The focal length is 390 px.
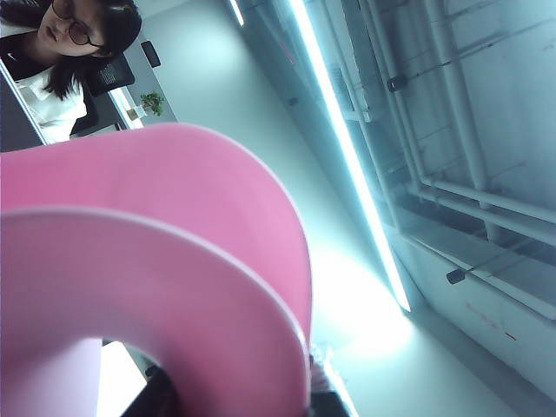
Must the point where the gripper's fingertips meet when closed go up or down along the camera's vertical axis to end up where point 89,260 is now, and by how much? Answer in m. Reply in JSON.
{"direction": "up", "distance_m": 0.027}

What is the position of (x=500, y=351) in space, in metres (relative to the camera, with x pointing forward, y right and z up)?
(3.415, 1.874, -1.240)

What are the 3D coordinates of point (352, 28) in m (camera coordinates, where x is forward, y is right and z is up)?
(3.242, 0.566, 1.463)

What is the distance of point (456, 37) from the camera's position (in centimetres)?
264.2

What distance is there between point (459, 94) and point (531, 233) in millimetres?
1039

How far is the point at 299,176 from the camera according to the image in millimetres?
4207

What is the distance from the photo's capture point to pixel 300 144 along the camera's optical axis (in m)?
4.28

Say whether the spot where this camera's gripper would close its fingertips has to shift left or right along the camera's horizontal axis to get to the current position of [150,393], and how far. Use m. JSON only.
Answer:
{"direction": "left", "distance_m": 0.018}

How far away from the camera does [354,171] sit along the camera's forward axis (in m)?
3.81

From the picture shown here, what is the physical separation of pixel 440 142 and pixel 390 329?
6.489ft

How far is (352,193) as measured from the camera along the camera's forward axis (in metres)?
4.13

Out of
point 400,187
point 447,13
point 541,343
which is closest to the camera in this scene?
point 447,13

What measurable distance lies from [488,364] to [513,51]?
8.542 ft

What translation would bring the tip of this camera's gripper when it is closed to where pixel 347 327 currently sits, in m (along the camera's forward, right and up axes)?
(3.965, 0.666, -1.201)

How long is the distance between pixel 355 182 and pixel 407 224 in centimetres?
71.1

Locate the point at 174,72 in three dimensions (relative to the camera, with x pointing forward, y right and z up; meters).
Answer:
(4.158, -1.141, 1.413)

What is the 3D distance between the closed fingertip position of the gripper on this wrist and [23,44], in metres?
1.24

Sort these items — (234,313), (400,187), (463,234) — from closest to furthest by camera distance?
1. (234,313)
2. (463,234)
3. (400,187)

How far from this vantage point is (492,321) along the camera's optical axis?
131.70 inches

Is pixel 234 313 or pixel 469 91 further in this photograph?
pixel 469 91

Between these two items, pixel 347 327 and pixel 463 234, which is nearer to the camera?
pixel 463 234

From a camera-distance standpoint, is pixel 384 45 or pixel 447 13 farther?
pixel 384 45

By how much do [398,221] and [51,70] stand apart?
3.46m

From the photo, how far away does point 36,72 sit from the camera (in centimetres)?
107.0

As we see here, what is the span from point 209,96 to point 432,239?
2.67 meters

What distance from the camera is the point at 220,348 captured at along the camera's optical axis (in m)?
0.09

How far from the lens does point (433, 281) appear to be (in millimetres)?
3966
